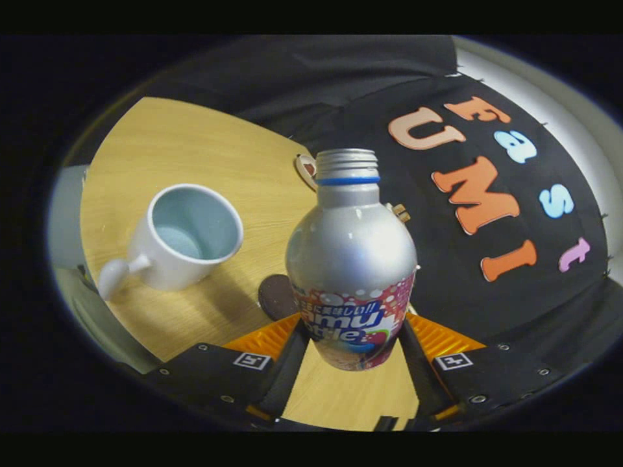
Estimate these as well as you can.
Q1. Where in the image do you see the dark coaster, and how far from the camera (in centimeters)?
A1. [276, 295], 28 centimeters

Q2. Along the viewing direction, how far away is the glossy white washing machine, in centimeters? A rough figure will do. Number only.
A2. No glossy white washing machine in view

Q3. I need the actual distance from the wooden table located at [188, 143] to the surface at [463, 211], not the on-screen one. Answer in centimeters. A rough figure will do. Number only.
A3. 83

Q4. At which pixel can you see any cup, and how far away, in centimeters?
A4. [185, 237], 21 centimeters

Q5. The bottle — depth, in centimeters? A rough figure will do. Number only.
A5. 8

